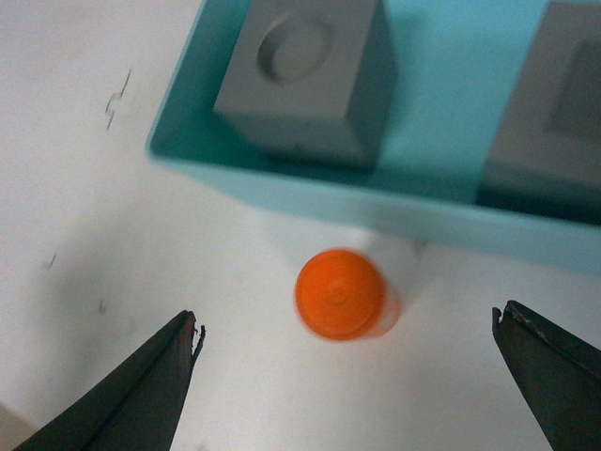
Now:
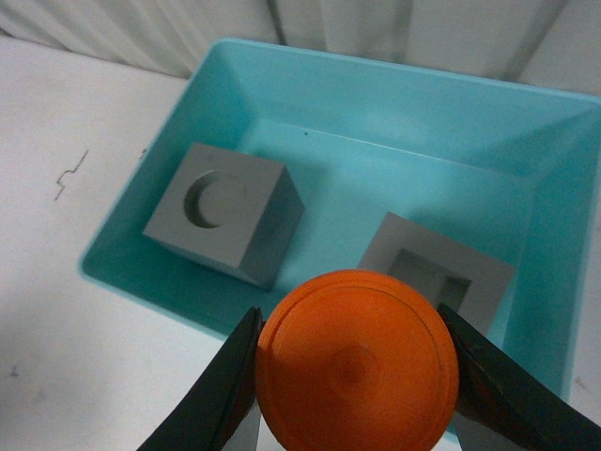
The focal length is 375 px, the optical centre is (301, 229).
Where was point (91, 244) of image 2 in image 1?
[156, 123]
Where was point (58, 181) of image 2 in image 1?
[107, 109]
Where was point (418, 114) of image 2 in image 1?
out of view
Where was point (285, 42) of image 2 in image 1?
out of view
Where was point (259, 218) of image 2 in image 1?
[360, 53]
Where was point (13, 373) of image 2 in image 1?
[100, 309]
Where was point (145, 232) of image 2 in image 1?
[215, 108]
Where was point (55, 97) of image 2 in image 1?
[87, 24]
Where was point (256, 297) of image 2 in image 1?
[358, 182]
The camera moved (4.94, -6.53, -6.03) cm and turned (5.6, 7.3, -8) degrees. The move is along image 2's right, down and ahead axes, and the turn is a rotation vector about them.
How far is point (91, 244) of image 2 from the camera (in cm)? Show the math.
Match in image 1: (156, 123)
Lens distortion: small
Without the rotation = (156, 123) rotated by (-5.6, -7.3, 8) degrees = (117, 134)
Disparity in y = 134 - 244 = -110 px
Pixels from centre = 134 - 229 = -95 px
Depth = (focal length * move down - pixels from centre * move ahead) / disparity = (375 * (-6.53) - (-95) * (-6.03)) / (-110) = (-2448.75 - 572.85) / (-110) = -3021.6 / (-110) = 27.5 cm
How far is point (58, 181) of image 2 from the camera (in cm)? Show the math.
Match in image 1: (107, 109)
Lens distortion: small
Without the rotation = (107, 109) rotated by (-5.6, -7.3, 8) degrees = (67, 111)
Disparity in y = 111 - 181 = -70 px
Pixels from centre = 111 - 229 = -118 px
Depth = (focal length * move down - pixels from centre * move ahead) / disparity = (375 * (-6.53) - (-118) * (-6.03)) / (-70) = (-2448.75 - 711.54) / (-70) = -3160.29 / (-70) = 45.1 cm
